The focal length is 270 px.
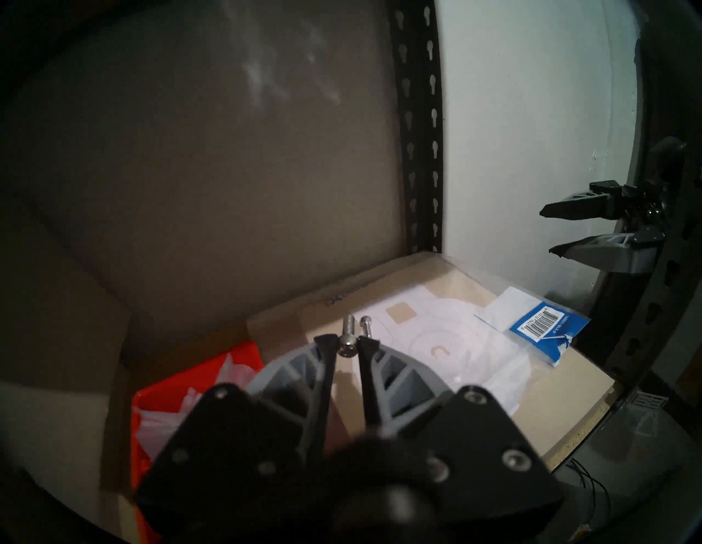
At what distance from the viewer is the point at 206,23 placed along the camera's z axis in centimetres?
19.4

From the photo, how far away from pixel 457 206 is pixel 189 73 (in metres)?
0.404

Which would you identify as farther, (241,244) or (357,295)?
(241,244)

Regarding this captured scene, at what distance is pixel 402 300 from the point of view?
265 millimetres

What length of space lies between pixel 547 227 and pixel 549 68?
1.137 feet

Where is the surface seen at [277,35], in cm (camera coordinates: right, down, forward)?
(-7.0, -23.0, 22.6)

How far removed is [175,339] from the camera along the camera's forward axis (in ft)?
1.070

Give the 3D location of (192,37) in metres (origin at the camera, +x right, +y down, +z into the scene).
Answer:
(-0.144, -0.214, 0.195)

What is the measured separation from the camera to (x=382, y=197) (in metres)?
0.364

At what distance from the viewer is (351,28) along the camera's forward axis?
248 mm

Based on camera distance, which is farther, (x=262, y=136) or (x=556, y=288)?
(x=556, y=288)

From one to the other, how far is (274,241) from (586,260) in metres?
0.323

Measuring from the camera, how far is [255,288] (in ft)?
1.139

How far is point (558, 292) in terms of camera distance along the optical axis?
76.8cm

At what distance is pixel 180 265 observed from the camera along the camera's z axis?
11.48 inches

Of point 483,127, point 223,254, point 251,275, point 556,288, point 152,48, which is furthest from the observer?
point 556,288

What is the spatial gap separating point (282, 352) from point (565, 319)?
0.241m
